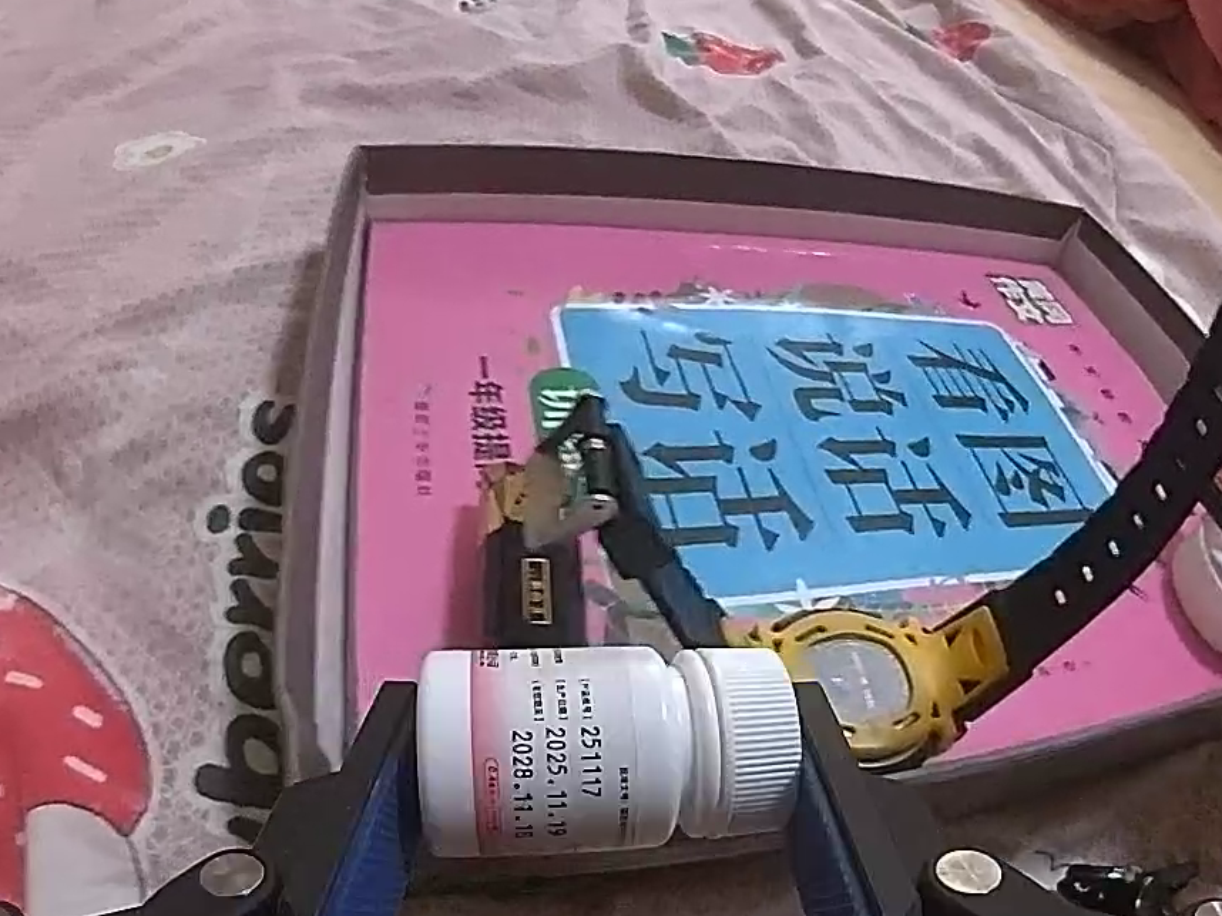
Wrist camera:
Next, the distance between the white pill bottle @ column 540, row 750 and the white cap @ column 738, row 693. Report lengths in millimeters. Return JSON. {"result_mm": 24}
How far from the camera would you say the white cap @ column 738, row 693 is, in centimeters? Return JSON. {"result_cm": 10.1}
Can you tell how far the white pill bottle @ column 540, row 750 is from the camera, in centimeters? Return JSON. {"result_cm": 9.5}
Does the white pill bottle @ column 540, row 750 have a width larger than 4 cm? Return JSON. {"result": false}
